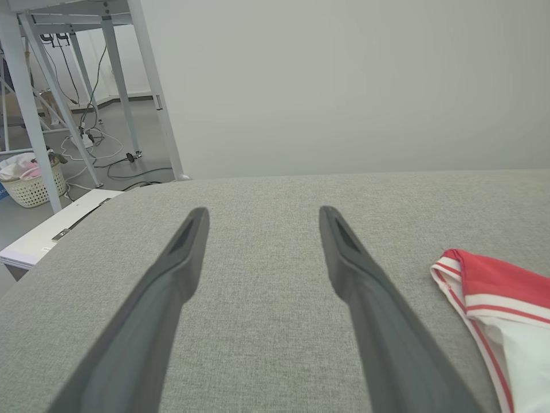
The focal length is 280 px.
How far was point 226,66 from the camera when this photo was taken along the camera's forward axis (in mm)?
586

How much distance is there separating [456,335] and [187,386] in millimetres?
200

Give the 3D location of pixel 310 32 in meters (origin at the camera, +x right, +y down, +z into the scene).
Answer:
(0.070, -0.337, 0.534)

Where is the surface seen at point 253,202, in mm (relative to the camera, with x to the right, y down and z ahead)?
(-30, -7, 389)

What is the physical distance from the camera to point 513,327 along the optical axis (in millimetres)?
198

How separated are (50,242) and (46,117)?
90.44 inches

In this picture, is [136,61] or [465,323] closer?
[465,323]

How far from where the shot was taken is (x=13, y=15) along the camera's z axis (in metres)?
0.702

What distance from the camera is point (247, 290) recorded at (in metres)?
0.260

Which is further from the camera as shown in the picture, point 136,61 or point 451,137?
point 136,61

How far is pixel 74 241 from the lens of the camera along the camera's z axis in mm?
362

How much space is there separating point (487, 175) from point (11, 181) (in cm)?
159.2

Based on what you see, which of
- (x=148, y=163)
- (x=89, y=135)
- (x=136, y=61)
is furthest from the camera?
(x=136, y=61)

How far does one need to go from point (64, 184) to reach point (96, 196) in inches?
23.79

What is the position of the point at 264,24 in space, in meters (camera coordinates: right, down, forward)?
(-0.020, -0.358, 0.533)

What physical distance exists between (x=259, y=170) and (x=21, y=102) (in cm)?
81.2

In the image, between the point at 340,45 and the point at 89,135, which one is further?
the point at 89,135

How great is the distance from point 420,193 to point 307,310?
0.239 m

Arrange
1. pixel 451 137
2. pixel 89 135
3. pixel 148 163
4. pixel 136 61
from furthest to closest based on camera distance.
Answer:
1. pixel 136 61
2. pixel 89 135
3. pixel 148 163
4. pixel 451 137

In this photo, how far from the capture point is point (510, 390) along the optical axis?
6.99 inches

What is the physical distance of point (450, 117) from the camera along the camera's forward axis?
0.597 m

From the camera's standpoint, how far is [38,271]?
32.1cm

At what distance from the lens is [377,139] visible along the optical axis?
64.0cm
